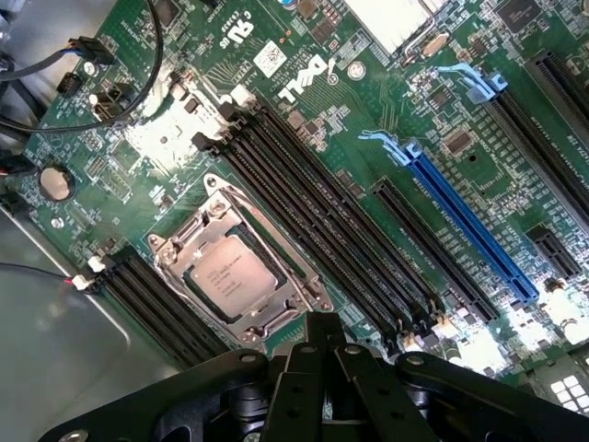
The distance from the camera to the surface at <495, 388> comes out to 3.5 inches.
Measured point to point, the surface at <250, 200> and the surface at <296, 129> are 1.8 inches apart.
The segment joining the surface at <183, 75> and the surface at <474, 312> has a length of 7.7 inches.
